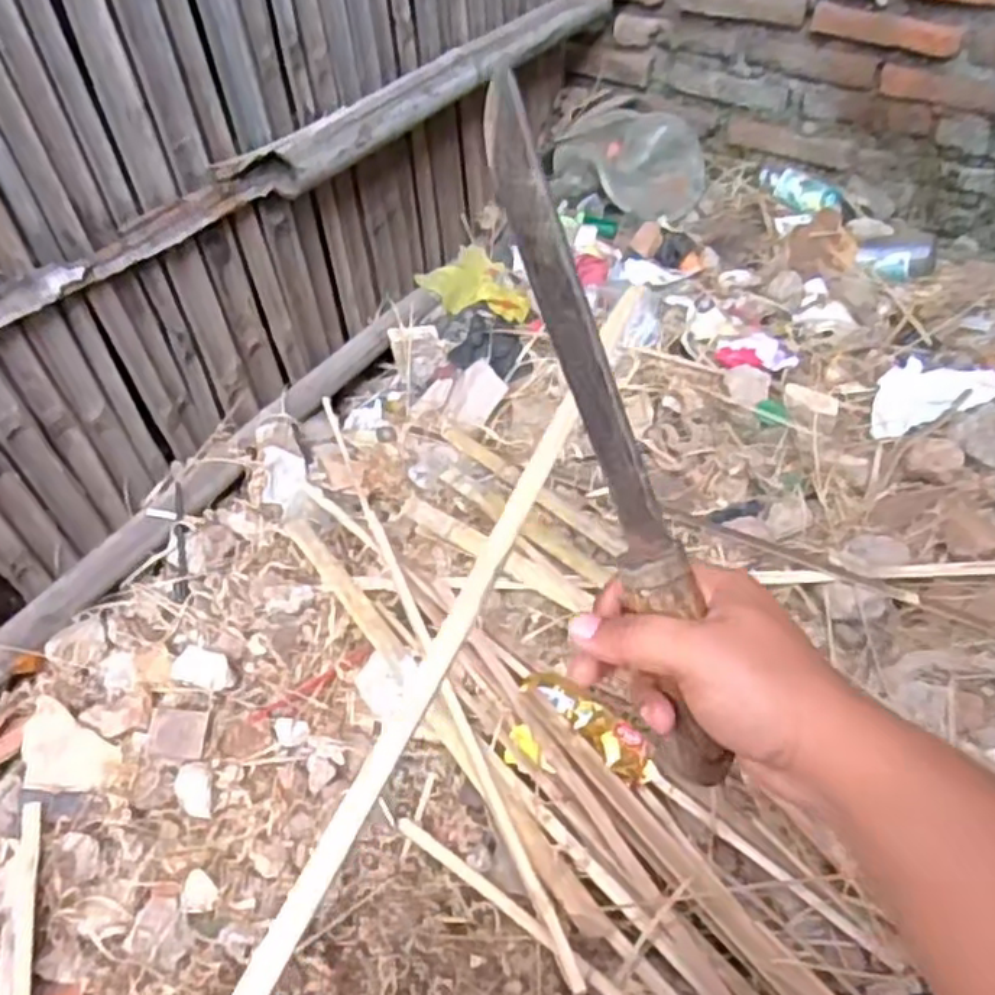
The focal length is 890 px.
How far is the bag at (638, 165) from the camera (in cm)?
150.4
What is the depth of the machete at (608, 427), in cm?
39.8
